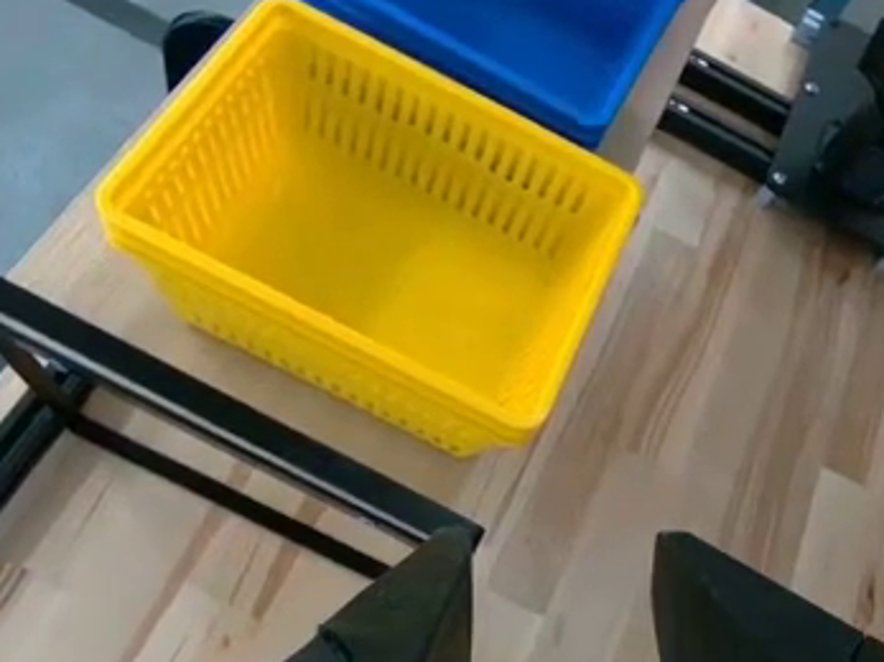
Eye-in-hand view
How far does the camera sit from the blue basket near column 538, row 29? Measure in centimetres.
40.2

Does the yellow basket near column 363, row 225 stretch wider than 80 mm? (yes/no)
yes

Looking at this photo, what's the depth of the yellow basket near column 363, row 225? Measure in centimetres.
34.4

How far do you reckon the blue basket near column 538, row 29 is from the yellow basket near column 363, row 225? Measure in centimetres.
14.6

